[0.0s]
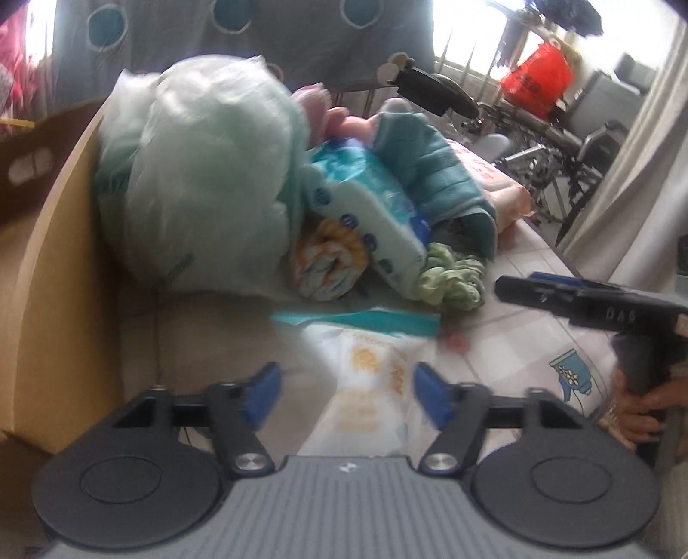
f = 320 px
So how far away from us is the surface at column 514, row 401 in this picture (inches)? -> 3.4
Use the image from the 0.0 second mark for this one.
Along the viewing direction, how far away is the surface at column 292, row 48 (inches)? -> 41.5
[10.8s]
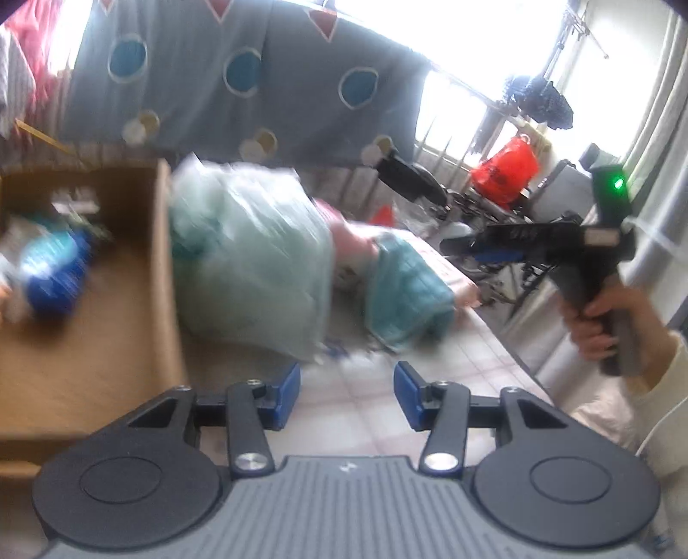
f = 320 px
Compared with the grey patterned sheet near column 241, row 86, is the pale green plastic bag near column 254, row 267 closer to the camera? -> yes
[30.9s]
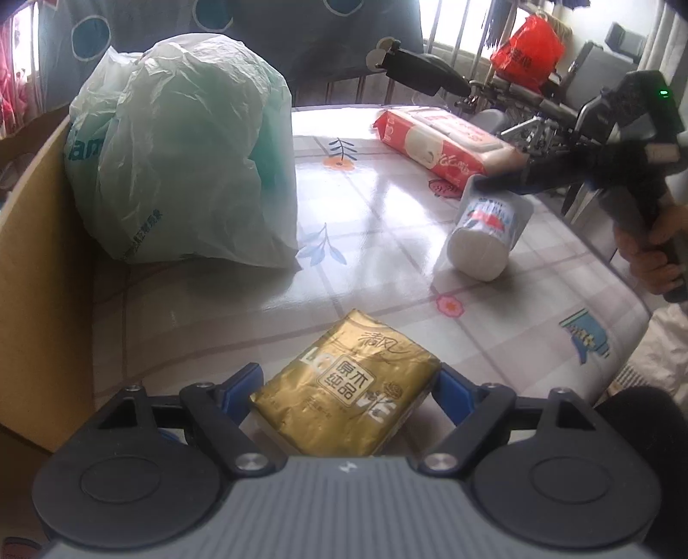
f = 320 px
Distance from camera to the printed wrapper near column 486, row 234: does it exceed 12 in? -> no
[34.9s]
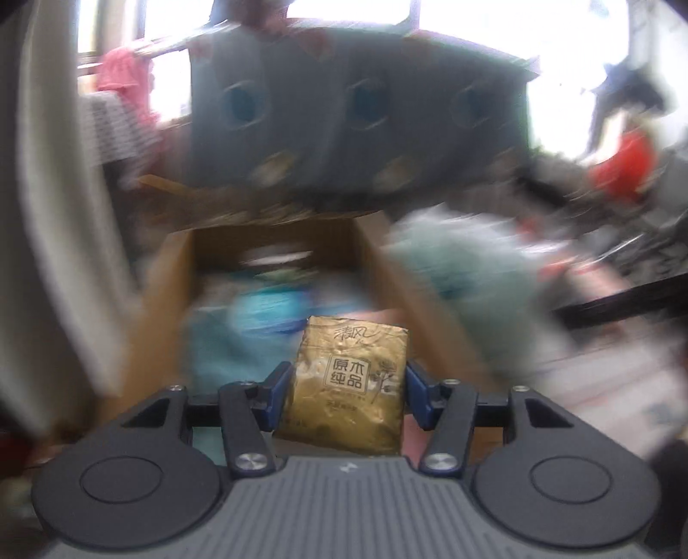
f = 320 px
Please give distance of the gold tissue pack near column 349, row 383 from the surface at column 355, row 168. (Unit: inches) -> 61.1
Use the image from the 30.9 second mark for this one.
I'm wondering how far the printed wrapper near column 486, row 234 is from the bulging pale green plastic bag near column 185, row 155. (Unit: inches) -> 7.8
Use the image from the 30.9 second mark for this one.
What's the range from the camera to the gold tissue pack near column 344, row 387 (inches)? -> 4.6
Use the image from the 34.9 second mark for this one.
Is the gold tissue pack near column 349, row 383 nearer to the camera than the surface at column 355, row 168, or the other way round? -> gold tissue pack near column 349, row 383
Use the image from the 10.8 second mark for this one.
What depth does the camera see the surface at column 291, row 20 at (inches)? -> 40.9
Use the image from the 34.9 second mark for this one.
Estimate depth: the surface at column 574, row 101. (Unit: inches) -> 45.7
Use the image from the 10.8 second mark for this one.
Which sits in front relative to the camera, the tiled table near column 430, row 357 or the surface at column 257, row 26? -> tiled table near column 430, row 357
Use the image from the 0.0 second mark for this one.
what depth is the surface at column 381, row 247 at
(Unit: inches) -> 9.1
